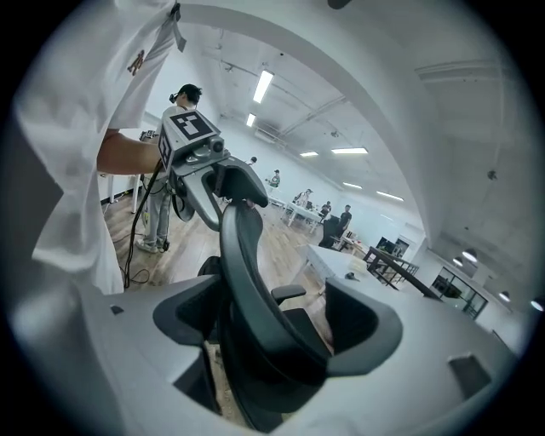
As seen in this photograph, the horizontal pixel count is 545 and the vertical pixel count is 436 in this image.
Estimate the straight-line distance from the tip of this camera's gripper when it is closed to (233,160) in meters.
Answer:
0.20

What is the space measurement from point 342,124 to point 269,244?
366.9 centimetres

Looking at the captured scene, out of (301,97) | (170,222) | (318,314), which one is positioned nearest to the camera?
(318,314)

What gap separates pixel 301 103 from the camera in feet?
8.80

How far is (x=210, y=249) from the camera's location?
162.4 centimetres

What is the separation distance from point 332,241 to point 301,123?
364.3cm

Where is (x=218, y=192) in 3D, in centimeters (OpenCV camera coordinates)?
(-11.1, -4.7, 24.7)

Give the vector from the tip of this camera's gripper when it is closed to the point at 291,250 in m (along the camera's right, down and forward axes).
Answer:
(0.410, 0.723, 2.597)

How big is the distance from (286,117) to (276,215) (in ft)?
11.63

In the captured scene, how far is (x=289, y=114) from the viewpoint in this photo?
11.272 feet

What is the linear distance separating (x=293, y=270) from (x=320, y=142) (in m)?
4.92

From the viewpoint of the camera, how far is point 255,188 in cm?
22.2

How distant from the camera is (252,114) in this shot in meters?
3.24

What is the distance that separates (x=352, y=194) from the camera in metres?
6.18

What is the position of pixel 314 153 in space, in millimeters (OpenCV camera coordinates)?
(1514, -2232, 4297)

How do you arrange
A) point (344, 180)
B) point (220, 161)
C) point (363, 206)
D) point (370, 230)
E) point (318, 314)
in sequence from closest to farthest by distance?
point (220, 161) < point (318, 314) < point (370, 230) < point (363, 206) < point (344, 180)

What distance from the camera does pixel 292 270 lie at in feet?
6.61

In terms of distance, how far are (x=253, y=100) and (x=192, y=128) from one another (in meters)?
4.55

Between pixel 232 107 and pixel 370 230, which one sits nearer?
pixel 232 107

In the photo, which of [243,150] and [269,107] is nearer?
[269,107]

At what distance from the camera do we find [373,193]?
5221 millimetres

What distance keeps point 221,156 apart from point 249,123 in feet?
16.63

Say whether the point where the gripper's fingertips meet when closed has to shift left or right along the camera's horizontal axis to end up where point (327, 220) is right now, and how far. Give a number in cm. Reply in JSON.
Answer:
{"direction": "right", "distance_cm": 116.0}

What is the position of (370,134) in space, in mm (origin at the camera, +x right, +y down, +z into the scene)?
(2547, -2105, 2574)

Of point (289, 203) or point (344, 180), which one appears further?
point (344, 180)

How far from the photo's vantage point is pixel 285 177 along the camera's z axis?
5722 mm

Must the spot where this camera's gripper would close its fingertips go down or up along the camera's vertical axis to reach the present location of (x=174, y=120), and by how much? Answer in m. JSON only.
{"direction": "up", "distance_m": 0.194}
